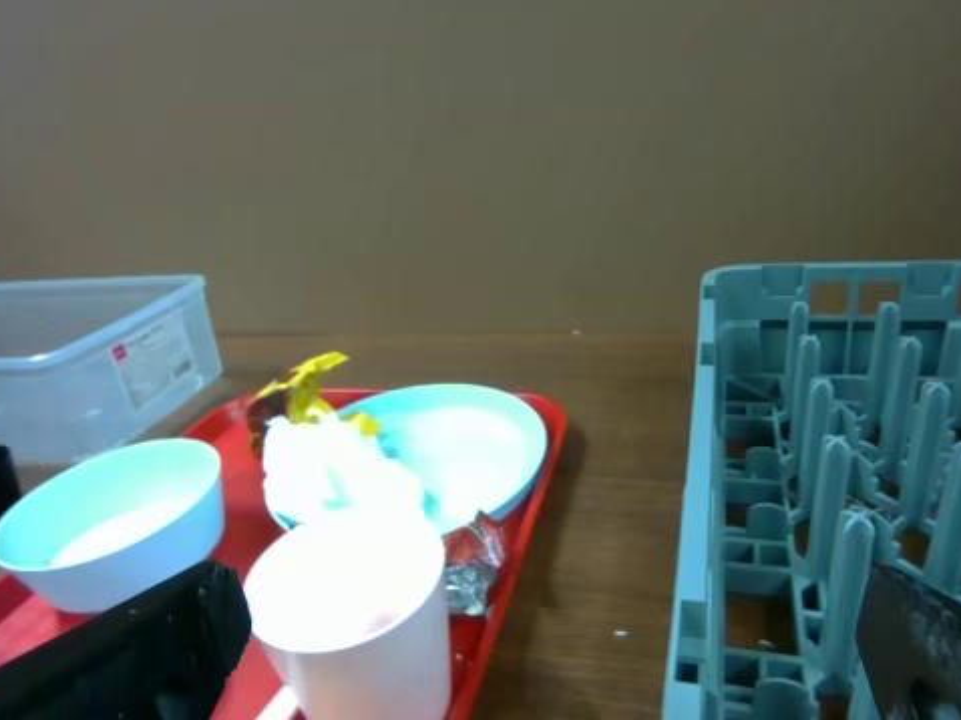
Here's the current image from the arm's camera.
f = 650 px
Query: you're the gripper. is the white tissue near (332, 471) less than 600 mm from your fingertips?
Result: Yes
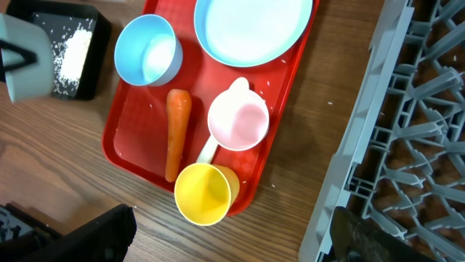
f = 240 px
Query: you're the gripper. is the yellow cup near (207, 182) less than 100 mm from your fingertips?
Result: No
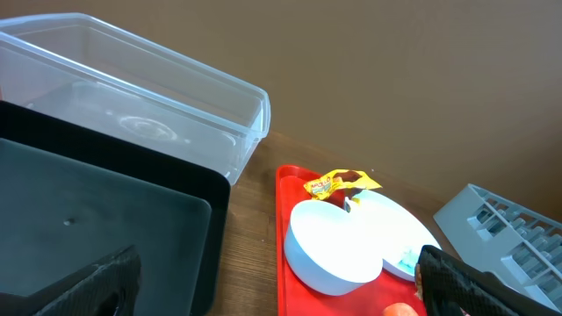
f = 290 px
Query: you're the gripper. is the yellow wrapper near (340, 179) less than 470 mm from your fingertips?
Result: Yes
